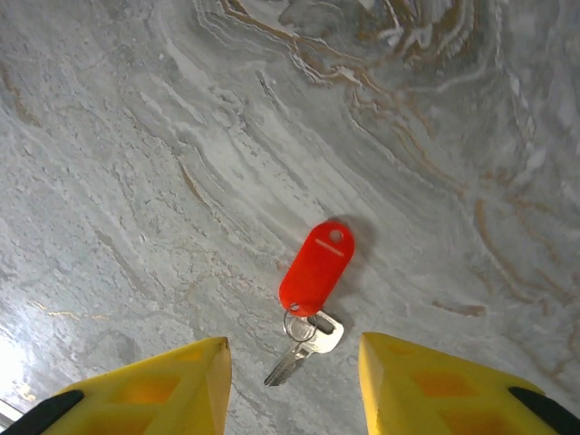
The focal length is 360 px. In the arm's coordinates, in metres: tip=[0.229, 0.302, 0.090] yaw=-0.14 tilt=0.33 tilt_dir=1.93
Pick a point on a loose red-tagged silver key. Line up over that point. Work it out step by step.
Loose red-tagged silver key: at (313, 288)
Where the gripper would land: (319, 272)
Error right in the image ≈ -0.003 m
Error up in the image ≈ -0.008 m
Image right, in the arm's axes = (cos(yaw), sin(yaw)) = (cos(-0.14), sin(-0.14)) = (0.990, -0.140)
Image up, in the arm's axes = (-sin(yaw), cos(yaw)) = (0.140, 0.990)
Move = error right × image right + error up × image up = -0.003 × (0.990, -0.140) + (-0.008) × (0.140, 0.990) = (-0.004, -0.007) m
Goal = tip + move = (0.229, 0.302) + (-0.004, -0.007) = (0.225, 0.295) m
Distance to move = √((-0.004)² + (-0.007)²) = 0.008 m
Lined up before moving (within 0.02 m)? 0.008 < 0.02, so yes
